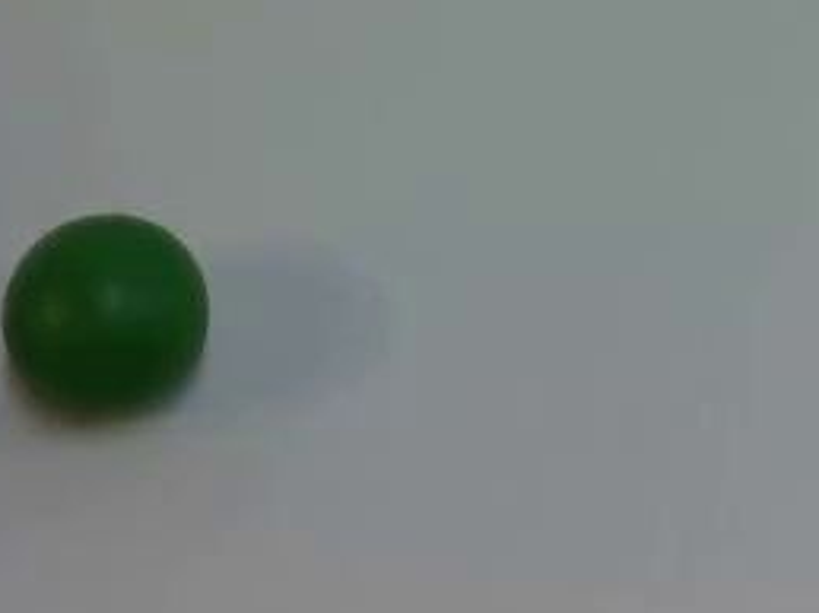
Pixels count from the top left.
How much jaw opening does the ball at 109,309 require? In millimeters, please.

45 mm.

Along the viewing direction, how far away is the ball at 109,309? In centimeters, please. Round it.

42 cm.

